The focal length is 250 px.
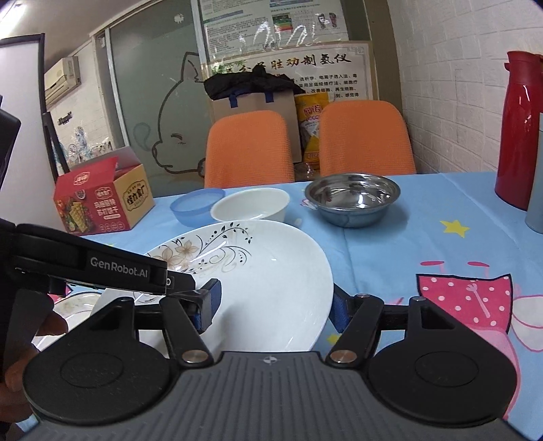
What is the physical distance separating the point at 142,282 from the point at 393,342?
0.619 ft

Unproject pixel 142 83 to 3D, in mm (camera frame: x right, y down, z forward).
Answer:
(-868, -924, 1352)

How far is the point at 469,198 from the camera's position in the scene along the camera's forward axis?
361 millimetres

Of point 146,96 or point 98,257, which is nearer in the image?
point 98,257

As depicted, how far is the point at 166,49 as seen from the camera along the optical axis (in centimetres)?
122.2

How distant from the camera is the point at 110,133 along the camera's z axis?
155.9 cm

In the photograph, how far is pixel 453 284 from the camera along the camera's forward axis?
0.214 meters

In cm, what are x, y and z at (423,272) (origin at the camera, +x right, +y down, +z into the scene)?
(16.9, 5.6, 24.3)

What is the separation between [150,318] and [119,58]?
6.435ft

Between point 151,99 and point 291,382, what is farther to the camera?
point 151,99

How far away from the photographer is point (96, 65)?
1.289 metres

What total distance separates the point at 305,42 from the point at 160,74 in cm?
92.1

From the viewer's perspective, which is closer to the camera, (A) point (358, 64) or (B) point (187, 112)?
(A) point (358, 64)

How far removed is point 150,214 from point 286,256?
0.448 meters

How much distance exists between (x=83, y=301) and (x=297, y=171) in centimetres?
107.6

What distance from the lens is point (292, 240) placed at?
17.5 centimetres

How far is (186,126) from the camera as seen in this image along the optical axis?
146.9 cm

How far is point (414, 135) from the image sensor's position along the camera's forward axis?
3.545ft

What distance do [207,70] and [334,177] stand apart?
4.101 feet

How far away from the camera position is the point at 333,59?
1119mm

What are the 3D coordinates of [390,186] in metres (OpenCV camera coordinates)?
(0.181, -0.054, 0.356)

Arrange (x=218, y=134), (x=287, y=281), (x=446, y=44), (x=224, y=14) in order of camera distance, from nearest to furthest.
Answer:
(x=287, y=281)
(x=446, y=44)
(x=218, y=134)
(x=224, y=14)

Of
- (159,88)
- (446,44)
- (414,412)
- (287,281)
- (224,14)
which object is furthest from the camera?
(159,88)
